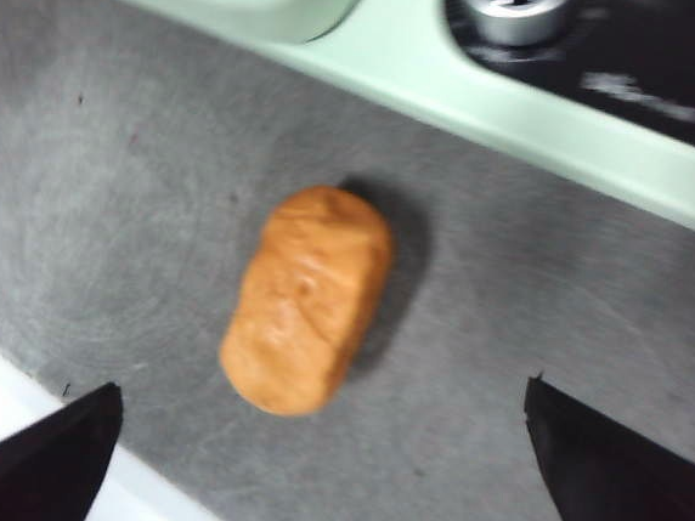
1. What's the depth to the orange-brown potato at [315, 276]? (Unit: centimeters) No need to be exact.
20 cm
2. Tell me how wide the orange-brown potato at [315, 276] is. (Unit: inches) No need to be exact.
2 in
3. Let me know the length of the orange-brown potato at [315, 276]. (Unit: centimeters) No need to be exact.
9 cm
